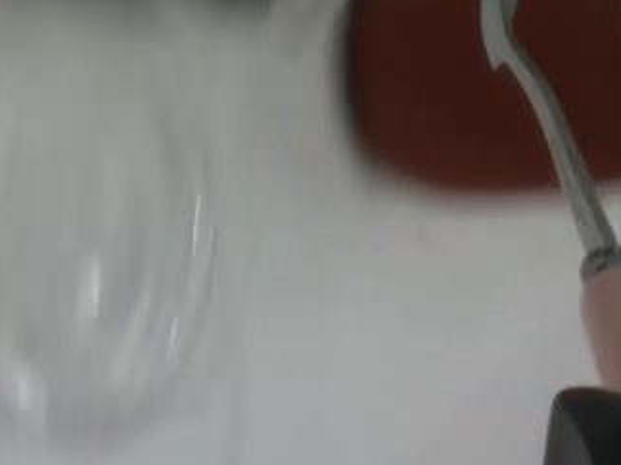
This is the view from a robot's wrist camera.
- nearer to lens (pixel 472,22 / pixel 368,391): pixel 472,22
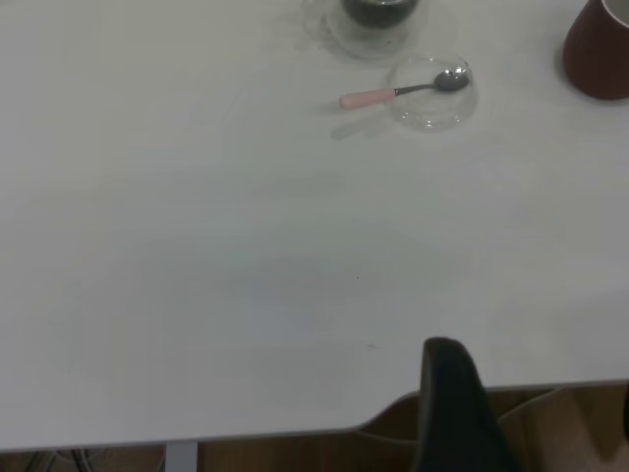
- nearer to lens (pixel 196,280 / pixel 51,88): pixel 196,280
